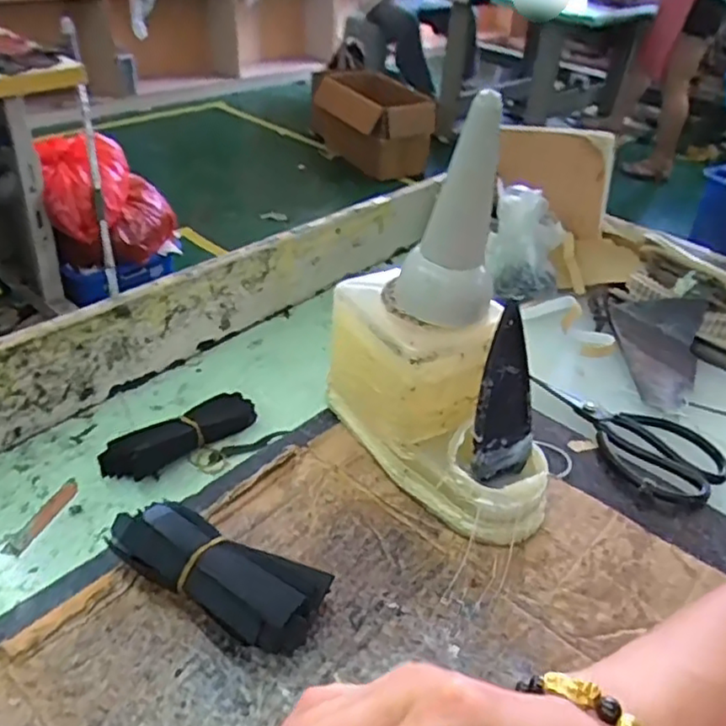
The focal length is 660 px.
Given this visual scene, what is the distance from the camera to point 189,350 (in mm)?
664

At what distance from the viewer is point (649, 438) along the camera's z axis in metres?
0.569

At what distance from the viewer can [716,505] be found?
0.513m

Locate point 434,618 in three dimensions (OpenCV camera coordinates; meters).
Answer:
(0.045, 0.160, 0.413)

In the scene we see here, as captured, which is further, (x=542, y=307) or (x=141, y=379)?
(x=542, y=307)

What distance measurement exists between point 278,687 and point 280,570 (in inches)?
2.48

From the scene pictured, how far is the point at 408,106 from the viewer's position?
2.630 meters

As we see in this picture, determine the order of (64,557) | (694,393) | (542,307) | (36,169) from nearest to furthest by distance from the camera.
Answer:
(64,557) → (694,393) → (542,307) → (36,169)

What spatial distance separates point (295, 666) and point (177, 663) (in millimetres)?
68

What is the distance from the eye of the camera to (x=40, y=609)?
1.355ft

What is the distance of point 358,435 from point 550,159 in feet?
1.653

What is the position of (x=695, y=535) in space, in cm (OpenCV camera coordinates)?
(24.8, 12.8, 49.1)

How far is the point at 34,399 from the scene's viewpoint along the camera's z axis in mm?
551

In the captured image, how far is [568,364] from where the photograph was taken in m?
0.649

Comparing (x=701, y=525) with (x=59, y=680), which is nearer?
(x=59, y=680)

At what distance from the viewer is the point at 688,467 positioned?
1.768 ft

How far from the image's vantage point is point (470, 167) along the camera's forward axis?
43.2 centimetres

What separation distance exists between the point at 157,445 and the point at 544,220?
49.9 cm

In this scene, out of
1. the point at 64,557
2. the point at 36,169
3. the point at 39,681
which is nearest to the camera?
the point at 39,681

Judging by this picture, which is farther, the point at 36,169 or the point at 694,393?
the point at 36,169

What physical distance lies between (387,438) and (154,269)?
147.7 cm

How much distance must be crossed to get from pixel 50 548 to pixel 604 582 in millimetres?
392

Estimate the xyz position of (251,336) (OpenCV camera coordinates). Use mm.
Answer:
(-119, -28, 705)
